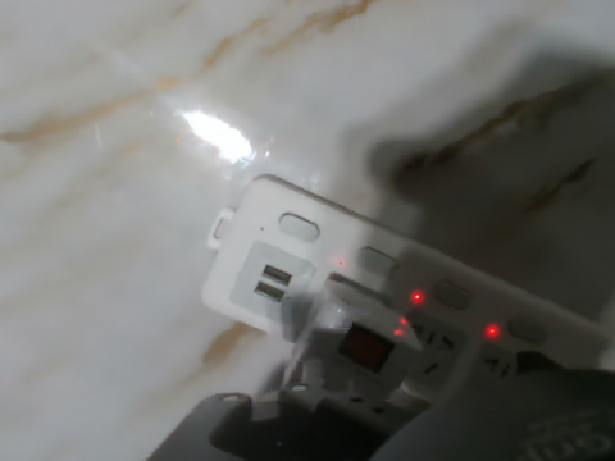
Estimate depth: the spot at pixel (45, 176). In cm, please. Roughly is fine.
Maybe 30 cm.
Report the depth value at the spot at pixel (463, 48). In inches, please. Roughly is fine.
It's roughly 12 in from the lens.
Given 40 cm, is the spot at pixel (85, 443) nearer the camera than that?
yes
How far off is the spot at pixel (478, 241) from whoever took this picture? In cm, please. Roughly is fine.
Depth: 31 cm.
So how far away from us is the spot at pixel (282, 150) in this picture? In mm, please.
305 mm or so.
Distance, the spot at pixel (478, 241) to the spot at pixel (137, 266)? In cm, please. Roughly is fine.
Looks like 18 cm.
